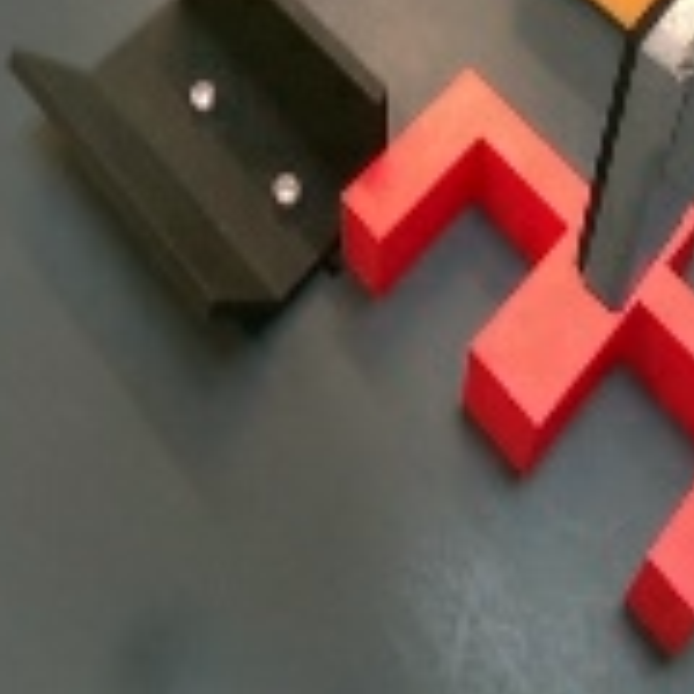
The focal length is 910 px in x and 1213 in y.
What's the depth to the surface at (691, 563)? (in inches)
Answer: 10.7 in
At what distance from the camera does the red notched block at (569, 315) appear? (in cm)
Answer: 30.2 cm
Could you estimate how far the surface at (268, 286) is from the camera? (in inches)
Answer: 13.2 in
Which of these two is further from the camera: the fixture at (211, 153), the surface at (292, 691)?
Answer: the fixture at (211, 153)
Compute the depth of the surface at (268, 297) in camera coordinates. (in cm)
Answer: 32.6 cm
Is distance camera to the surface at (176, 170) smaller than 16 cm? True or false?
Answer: false
